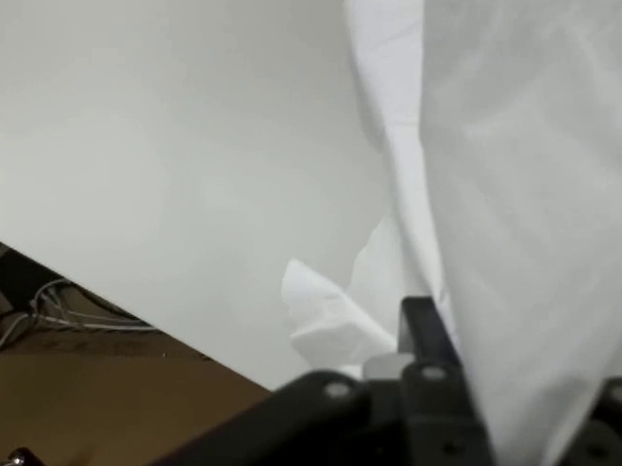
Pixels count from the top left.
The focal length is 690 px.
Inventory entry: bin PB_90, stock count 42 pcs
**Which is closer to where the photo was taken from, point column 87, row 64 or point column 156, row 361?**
point column 87, row 64

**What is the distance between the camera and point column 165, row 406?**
981 millimetres

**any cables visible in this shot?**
Yes, there are some.

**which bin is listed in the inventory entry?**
The bin listed is PB_90.

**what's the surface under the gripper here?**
A smooth, pale tabletop

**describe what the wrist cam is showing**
A black gripper is at a crumpled, thin white sheet or bag on a pale tabletop, with some cables and a brown area visible past the table edge.

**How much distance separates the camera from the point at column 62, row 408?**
1005 millimetres

